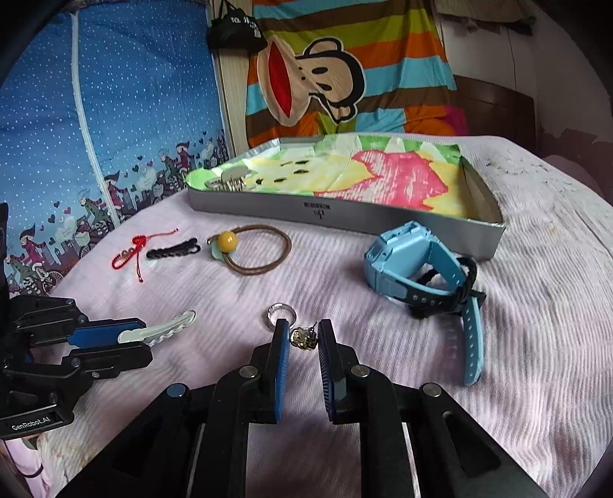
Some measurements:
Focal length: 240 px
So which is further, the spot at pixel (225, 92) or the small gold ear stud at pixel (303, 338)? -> It would be the spot at pixel (225, 92).
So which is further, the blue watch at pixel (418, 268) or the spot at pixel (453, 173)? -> It would be the spot at pixel (453, 173).
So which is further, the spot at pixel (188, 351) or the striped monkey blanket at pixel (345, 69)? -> It would be the striped monkey blanket at pixel (345, 69).
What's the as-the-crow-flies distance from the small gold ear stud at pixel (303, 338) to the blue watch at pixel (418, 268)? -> Around 9.9 cm, point to point.
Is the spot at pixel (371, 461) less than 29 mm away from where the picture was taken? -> Nope
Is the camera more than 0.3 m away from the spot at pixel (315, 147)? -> Yep
